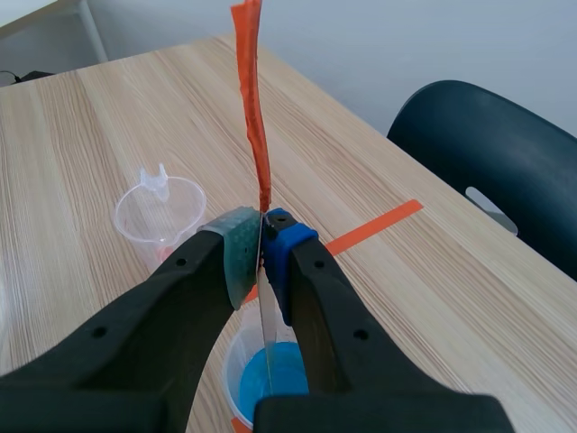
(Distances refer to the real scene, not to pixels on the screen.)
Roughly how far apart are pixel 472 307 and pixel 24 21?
1290 millimetres

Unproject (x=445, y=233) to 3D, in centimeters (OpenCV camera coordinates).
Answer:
(19.5, 2.4, 45.3)

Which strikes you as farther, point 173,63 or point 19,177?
point 173,63

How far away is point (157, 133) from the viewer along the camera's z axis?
591 mm

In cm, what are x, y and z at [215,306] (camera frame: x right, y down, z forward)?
(-2.2, 2.6, 9.9)

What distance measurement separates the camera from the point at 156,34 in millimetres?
1169

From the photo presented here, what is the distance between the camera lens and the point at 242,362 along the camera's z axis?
30.2 centimetres

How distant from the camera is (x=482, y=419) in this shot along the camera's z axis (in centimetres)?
4.4

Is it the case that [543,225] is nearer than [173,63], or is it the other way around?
[543,225]

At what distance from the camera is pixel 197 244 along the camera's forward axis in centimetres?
9.5

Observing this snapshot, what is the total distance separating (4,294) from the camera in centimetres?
39.4

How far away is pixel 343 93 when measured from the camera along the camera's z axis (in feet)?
3.63

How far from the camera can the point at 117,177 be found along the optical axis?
52.2 centimetres

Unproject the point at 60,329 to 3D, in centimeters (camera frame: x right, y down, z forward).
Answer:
(-24.7, 12.2, 36.8)

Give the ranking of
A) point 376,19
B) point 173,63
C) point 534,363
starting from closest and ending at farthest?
point 534,363, point 173,63, point 376,19

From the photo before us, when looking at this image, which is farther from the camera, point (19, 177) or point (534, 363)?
point (19, 177)

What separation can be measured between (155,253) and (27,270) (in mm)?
190

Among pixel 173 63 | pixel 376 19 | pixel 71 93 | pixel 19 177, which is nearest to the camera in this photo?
pixel 19 177

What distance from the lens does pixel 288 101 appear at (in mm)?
655

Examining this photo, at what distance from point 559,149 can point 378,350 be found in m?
0.54

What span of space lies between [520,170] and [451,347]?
293 mm

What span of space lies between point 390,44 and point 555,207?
26.25 inches

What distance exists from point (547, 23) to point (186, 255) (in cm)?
101.1
